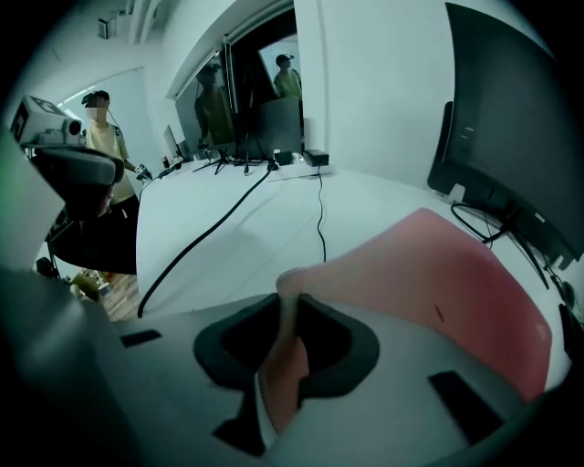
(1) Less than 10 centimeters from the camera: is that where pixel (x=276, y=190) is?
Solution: No.
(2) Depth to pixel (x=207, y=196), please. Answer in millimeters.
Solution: I'd say 379 millimeters.
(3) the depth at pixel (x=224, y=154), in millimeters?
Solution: Pixel (x=224, y=154) sits about 692 millimeters away.
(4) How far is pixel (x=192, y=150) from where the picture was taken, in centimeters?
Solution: Estimated at 72.1 centimeters.
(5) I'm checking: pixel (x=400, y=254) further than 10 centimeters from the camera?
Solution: Yes.
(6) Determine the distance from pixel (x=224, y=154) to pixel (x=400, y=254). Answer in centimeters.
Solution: 88.2 centimeters
